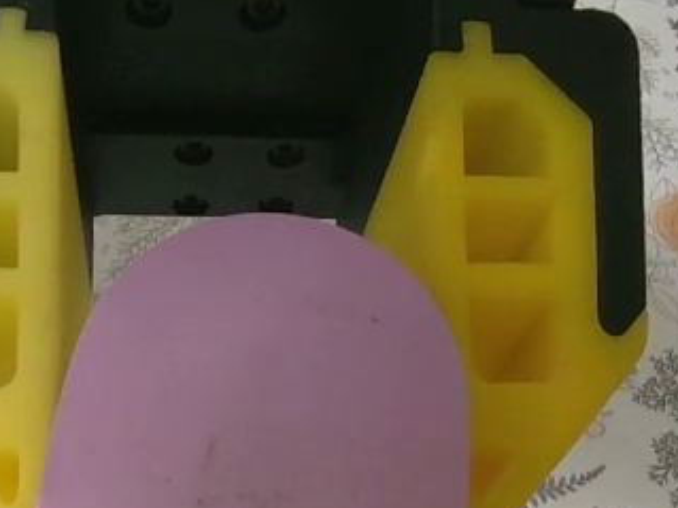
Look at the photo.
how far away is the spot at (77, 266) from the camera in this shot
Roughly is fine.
Approx. 102 millimeters

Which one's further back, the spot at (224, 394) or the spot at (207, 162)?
The spot at (207, 162)

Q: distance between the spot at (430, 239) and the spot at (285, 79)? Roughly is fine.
Approx. 43 millimeters

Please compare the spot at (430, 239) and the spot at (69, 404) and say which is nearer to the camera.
The spot at (69, 404)

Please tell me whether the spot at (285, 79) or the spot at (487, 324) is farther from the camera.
The spot at (285, 79)

